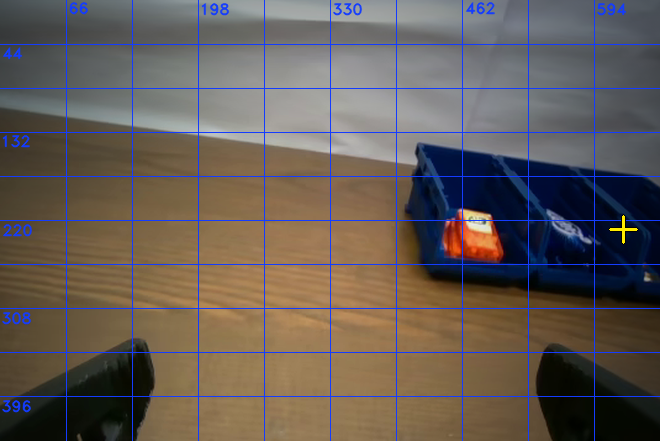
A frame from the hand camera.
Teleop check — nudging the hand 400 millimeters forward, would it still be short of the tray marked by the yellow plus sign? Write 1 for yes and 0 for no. 0
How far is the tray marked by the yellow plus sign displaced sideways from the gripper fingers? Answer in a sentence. Relative to the jaws, the side-to-side position of the tray marked by the yellow plus sign is 264 millimeters to the right.
